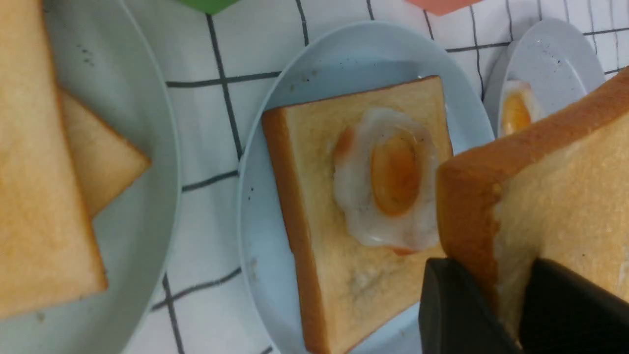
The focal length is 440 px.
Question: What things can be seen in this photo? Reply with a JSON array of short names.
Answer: ["slices of bread", "fried eggs", "plates", "white tiled surface", "black gripper fingers"]

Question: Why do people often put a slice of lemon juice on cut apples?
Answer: The acid in lemon juice slows the browning of the cut flesh.

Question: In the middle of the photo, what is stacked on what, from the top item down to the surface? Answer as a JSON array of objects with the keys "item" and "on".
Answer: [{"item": "fried egg", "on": "slice of bread"}, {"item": "slice of bread", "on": "plate"}, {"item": "plate", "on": "white tiled surface"}]

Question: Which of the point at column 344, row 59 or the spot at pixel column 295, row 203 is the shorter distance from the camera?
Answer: The spot at pixel column 295, row 203.

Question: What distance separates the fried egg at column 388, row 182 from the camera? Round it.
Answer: ~22 cm.

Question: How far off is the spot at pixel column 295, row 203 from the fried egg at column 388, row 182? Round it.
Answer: ~5 cm.

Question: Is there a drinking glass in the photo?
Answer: No, there isn't.

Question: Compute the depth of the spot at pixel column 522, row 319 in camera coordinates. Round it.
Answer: ~11 cm.

